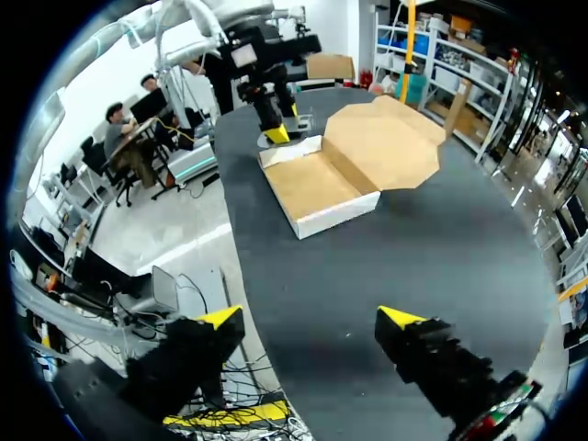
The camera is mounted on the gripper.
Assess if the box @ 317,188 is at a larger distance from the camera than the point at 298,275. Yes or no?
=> Yes
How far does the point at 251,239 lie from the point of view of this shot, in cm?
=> About 30.1 centimeters
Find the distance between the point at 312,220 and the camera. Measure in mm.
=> About 266 millimeters
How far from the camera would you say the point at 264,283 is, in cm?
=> About 26.1 centimeters
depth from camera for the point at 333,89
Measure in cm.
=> About 70.8 centimeters
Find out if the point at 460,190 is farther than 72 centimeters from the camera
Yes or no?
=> No
